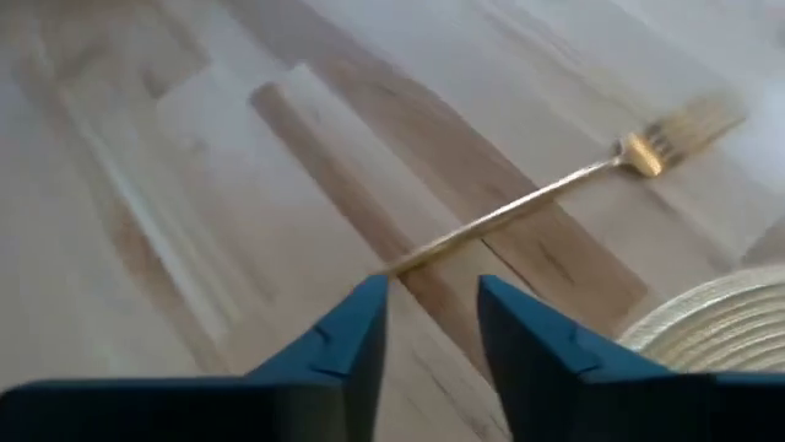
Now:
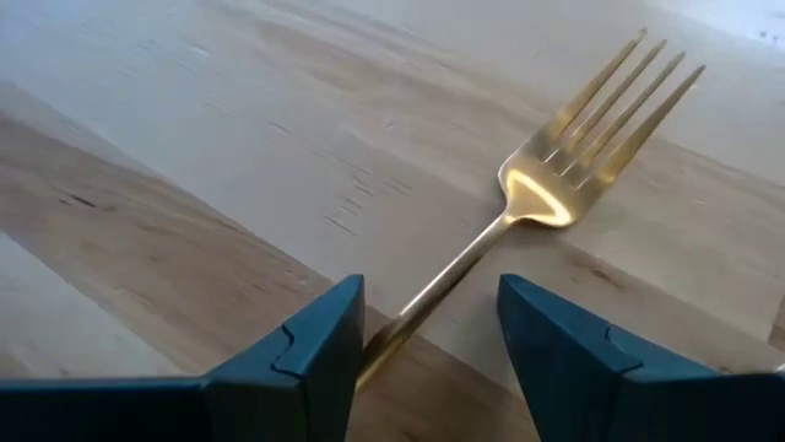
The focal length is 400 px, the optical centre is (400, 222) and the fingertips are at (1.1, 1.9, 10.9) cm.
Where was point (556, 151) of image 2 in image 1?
[656, 138]
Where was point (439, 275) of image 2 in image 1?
[564, 180]
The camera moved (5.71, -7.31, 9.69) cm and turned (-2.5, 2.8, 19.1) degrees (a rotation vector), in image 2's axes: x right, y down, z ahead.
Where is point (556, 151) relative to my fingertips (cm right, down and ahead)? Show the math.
In image 1: (656, 138)
Lens distortion: small
With the camera's turn undone = (656, 138) rotated by (2.5, -2.8, -19.1) degrees = (590, 47)
Shift in y = 47 - 151 = -104 px
Pixels from centre = 47 - 222 = -175 px
Depth = (focal length × move down - pixels from centre × move ahead) / shift = (400 × (-7.31) - (-175) × 9.69) / (-104) = (-2924 - (-1695.75)) / (-104) = -1228.25 / (-104) = 11.8 cm
Right of the camera = (x - centre x) × depth / focal length = (556 - 400) × 11.8 / 400 = 4.6 cm
Down from the camera = (y - centre y) × depth / focal length = (151 - 222) × 11.8 / 400 = -2.1 cm
Offset = (right, down, depth) - fingertips = (4.6, -2.1, 11.8) - (1.1, 1.9, 10.9) = (3.5, -4.0, 0.9) cm
Would closing now pinch that exact spot? no
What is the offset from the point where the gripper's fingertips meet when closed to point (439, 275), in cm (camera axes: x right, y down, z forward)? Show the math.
In image 1: (564, 180)
Lens distortion: small
With the camera's turn undone = (564, 180) rotated by (2.5, -2.8, -19.1) degrees = (518, 116)
Shift in y = 116 - 275 = -159 px
Pixels from centre = 116 - 222 = -106 px
Depth = (focal length × move down - pixels from centre × move ahead) / shift = (400 × (-7.31) - (-106) × 9.69) / (-159) = (-2924 - (-1027.14)) / (-159) = -1896.86 / (-159) = 11.9 cm
Right of the camera = (x - centre x) × depth / focal length = (439 - 400) × 11.9 / 400 = 1.2 cm
Down from the camera = (y - centre y) × depth / focal length = (275 - 222) × 11.9 / 400 = 1.6 cm
Offset = (right, down, depth) - fingertips = (1.2, 1.6, 11.9) - (1.1, 1.9, 10.9) = (0.1, -0.3, 1.0) cm
Would closing now pinch that exact spot? maybe
